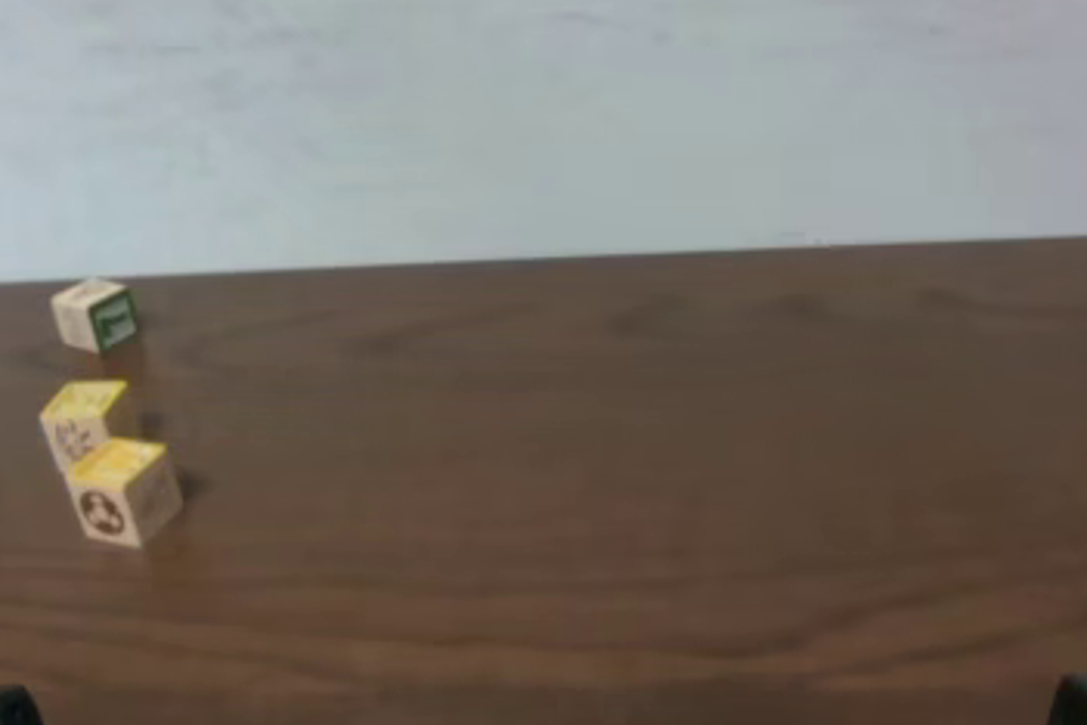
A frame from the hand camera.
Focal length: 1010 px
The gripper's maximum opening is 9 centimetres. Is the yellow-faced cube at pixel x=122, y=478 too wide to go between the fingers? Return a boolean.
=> False
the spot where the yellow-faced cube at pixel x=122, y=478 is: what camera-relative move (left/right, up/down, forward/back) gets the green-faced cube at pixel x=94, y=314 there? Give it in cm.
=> 7.2 centimetres to the right; 7.7 centimetres down; 14.3 centimetres back.
